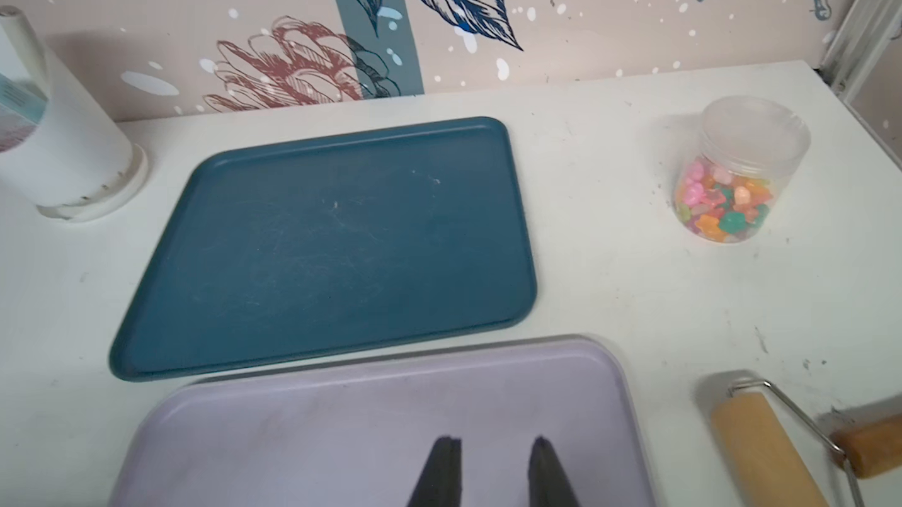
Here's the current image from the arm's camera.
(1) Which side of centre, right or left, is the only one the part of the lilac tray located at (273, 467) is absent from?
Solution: right
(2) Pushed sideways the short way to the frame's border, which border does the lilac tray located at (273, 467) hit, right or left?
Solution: left
